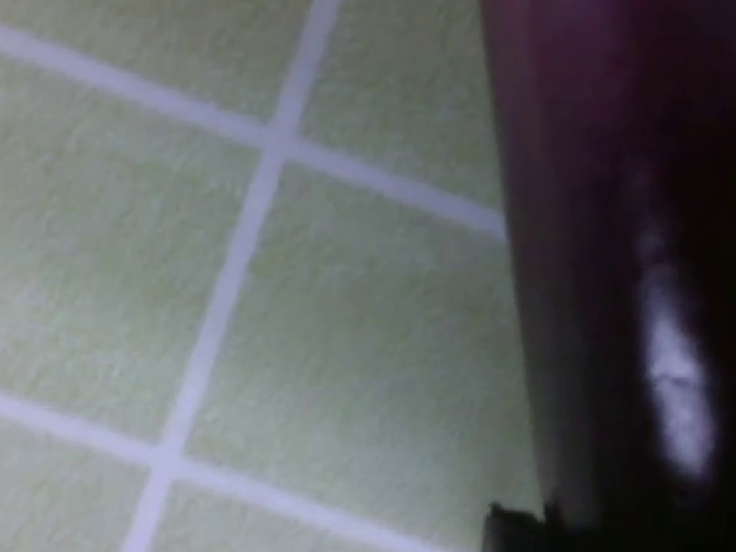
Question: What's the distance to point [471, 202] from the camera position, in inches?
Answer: 4.9 inches.

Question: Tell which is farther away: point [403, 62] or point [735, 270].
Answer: Point [403, 62].

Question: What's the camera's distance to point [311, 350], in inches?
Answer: 5.0 inches.

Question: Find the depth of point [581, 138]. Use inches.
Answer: 3.9 inches.

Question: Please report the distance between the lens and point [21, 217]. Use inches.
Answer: 4.8 inches.

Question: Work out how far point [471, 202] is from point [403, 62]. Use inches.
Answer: 0.6 inches.

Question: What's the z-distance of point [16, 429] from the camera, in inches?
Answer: 5.0 inches.

